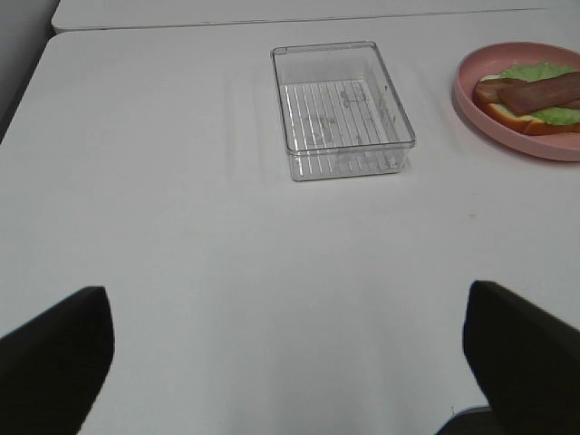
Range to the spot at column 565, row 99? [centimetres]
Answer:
51.8 centimetres
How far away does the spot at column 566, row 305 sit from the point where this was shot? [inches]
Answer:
15.1 inches
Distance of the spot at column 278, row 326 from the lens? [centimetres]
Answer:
37.3 centimetres
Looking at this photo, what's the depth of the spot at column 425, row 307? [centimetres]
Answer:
38.4 centimetres
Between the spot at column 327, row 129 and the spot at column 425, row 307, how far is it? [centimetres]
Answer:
24.3 centimetres
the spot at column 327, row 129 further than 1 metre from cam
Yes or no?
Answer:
no
